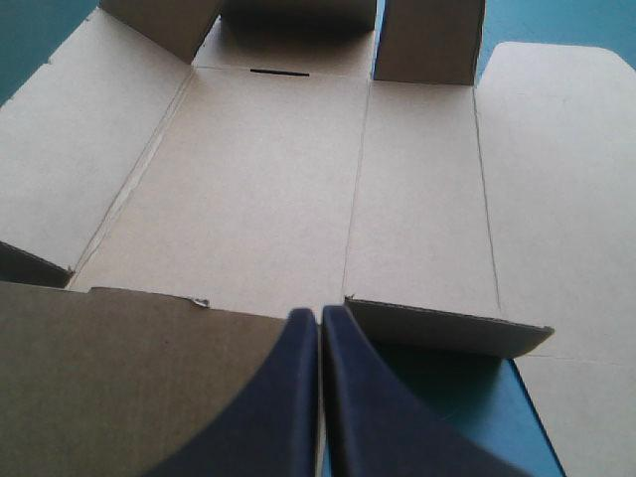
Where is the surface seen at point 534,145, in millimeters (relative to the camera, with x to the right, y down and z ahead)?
(186, -58, 419)

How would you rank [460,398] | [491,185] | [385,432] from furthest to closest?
[491,185] > [460,398] > [385,432]

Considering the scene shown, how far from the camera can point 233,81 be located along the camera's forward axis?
18.87 inches

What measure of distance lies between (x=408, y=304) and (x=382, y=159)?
0.138 m

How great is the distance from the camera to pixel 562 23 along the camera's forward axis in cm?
56.0

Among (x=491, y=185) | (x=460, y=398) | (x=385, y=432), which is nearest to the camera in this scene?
(x=385, y=432)

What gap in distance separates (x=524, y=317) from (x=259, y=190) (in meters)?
0.205

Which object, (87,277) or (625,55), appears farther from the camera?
(625,55)

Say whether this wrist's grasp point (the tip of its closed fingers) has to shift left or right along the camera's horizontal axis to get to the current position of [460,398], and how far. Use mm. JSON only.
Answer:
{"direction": "right", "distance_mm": 80}

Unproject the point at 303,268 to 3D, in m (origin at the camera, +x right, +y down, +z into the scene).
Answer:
(-0.007, 0.037, 0.332)

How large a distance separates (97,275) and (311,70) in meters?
0.285

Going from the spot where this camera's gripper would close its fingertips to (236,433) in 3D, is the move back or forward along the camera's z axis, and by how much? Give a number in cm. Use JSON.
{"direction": "back", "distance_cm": 5.2}

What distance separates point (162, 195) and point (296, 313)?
28.9 cm

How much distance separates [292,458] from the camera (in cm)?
6.1

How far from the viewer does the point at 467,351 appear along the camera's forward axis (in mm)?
292

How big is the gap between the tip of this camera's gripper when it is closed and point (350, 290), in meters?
0.203

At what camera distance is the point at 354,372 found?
0.085m

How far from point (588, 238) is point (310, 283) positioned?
201 mm

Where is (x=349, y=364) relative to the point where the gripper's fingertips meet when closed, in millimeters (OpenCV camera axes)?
(5, -5, -32)

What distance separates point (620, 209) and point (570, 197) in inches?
1.38

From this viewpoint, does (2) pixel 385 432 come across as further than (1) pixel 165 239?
No

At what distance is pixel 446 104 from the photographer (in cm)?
45.8

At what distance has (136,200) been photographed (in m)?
0.372

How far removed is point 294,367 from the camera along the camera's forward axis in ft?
0.288

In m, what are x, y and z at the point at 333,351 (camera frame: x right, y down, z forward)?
(0.004, 0.026, 0.094)

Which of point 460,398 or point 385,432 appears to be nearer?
point 385,432

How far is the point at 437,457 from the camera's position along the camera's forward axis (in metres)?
0.061
